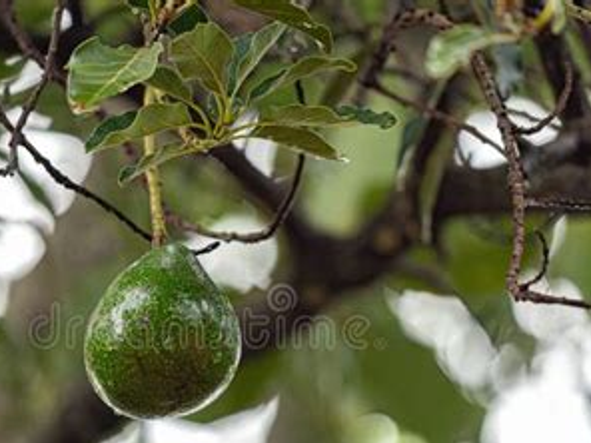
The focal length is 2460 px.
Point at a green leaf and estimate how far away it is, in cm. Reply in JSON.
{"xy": [324, 116], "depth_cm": 141.3}
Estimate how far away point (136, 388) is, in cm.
142.9
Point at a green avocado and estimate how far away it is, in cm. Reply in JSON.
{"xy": [162, 338], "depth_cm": 144.3}
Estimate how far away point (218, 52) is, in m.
1.413
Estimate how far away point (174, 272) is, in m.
1.468
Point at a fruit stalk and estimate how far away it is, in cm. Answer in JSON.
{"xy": [154, 184], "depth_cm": 147.8}
